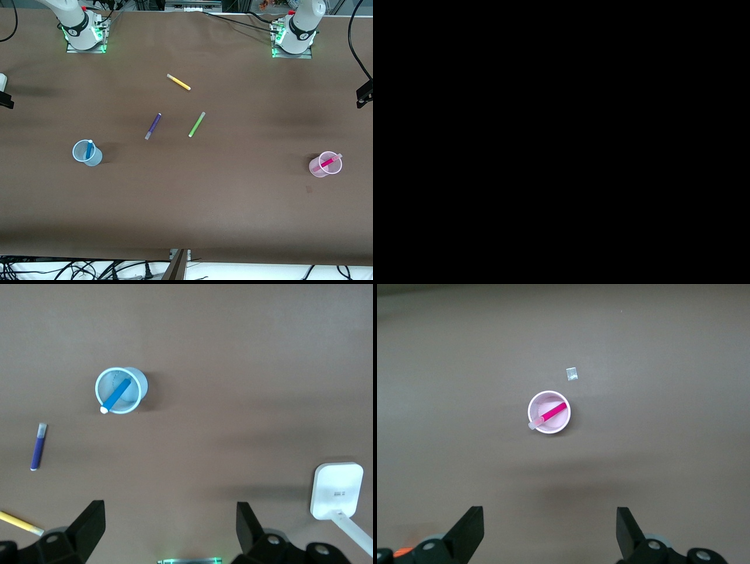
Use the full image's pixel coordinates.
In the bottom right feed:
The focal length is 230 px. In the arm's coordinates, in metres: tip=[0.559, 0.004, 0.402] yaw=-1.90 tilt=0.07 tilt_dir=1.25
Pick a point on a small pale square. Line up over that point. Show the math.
Small pale square: pixel (572, 373)
Going straight down, the gripper lands at: (573, 436)
Gap right in the picture ~ 0.002 m
Gap up in the picture ~ 0.157 m
Picture right, in the arm's axes = (cos(yaw), sin(yaw)) = (cos(-1.90), sin(-1.90)) = (-0.323, -0.946)
Picture up, in the arm's axes = (-sin(yaw), cos(yaw)) = (0.946, -0.323)
Move = gap right * picture right + gap up * picture up = 0.002 * (-0.323, -0.946) + 0.157 * (0.946, -0.323) = (0.148, -0.053) m
New position = tip + move = (0.559, 0.004) + (0.148, -0.053) = (0.707, -0.049) m
Length of the move = sqrt(0.148**2 + (-0.053)**2) = 0.157 m
Lined up to begin with (within 0.02 m)? 0.157 >= 0.02, so no
